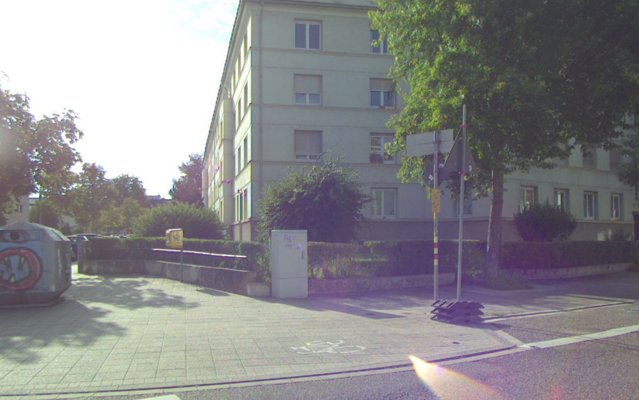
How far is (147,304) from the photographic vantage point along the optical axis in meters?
9.44

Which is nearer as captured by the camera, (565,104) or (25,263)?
(25,263)

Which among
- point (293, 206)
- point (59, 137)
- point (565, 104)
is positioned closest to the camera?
point (565, 104)

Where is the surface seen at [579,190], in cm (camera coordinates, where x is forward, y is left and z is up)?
(3365, -1557, 54)

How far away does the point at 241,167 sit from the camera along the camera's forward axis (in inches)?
1259

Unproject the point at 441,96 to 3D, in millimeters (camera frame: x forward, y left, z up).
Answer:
(12603, -2779, 2270)

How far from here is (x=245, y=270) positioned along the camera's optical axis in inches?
460

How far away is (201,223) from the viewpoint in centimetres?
2762

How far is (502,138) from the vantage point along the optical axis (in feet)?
50.7

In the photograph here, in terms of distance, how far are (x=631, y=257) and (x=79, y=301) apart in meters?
21.0

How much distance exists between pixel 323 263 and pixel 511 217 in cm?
1357

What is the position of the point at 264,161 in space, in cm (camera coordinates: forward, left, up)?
(2895, 305, 204)

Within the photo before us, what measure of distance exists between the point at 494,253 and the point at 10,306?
13.3 metres

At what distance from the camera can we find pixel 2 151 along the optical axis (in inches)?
731

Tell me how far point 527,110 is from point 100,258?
13.9 m

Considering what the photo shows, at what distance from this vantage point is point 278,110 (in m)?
29.3

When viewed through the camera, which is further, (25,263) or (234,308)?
(25,263)

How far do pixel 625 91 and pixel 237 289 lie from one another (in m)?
9.21

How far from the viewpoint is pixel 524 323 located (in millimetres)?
8321

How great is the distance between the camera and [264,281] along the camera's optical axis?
1170cm

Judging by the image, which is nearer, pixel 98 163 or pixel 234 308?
pixel 234 308

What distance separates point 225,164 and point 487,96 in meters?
28.2

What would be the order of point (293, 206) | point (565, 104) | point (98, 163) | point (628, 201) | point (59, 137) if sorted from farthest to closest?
point (98, 163) → point (628, 201) → point (59, 137) → point (293, 206) → point (565, 104)
